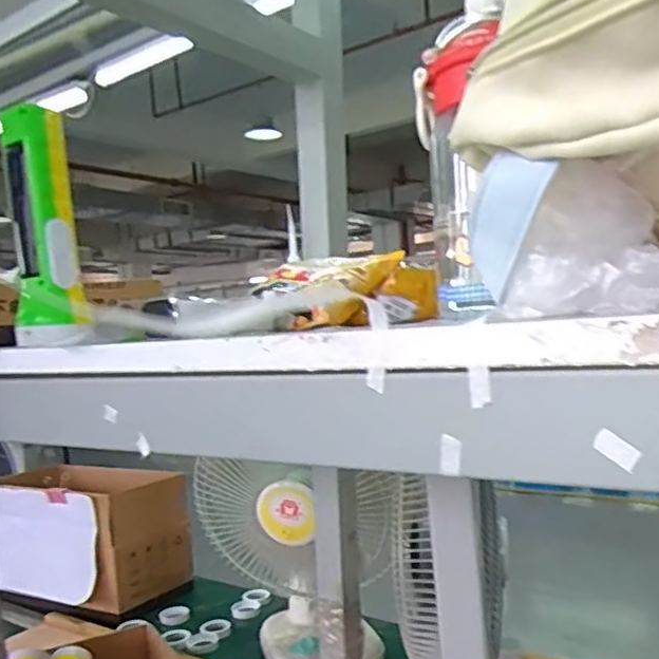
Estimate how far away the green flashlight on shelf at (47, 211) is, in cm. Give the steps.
Endpoints: (21, 105), (56, 347)
Actual span ≈ 17.4 cm
Span in pixels = √((56 - 21)² + (347 - 105)²) = 245 px
Focal length ≈ 670 px
Distance from the camera = focal length × actual span / span in pixels = 670 × 17.4 / 245 = 47.6 cm
